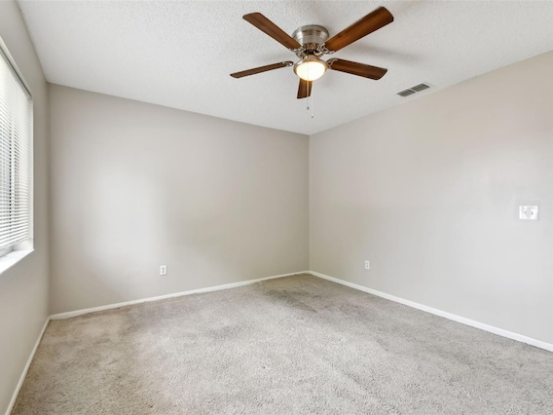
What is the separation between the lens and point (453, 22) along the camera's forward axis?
6.14 ft

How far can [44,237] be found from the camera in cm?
277

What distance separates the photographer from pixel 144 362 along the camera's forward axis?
2.15m

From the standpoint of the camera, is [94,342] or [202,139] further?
[202,139]

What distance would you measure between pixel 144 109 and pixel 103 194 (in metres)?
1.13

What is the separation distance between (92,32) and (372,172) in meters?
3.23

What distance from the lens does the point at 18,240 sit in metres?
2.07

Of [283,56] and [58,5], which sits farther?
[283,56]

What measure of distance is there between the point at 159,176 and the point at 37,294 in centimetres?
167

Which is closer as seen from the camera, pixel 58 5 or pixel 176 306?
pixel 58 5

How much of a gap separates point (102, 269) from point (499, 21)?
14.1 feet

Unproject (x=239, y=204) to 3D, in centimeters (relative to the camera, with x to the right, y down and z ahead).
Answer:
(-55, -5, 419)

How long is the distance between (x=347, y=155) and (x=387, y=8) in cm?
242

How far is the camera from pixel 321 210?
462 centimetres

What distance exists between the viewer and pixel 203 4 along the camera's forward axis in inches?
70.4

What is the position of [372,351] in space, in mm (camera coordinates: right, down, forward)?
(788, 1173, 2226)

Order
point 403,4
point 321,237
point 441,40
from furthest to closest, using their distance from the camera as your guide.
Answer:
point 321,237, point 441,40, point 403,4

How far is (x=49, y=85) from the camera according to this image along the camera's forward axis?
3.01 meters

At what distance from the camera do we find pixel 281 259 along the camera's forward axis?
182 inches

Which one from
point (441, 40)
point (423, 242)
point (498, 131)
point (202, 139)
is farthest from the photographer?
point (202, 139)

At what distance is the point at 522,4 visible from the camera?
1681mm

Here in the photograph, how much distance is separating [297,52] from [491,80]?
196 centimetres

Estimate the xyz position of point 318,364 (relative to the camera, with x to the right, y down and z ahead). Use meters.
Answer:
(0.32, 1.18, 2.06)
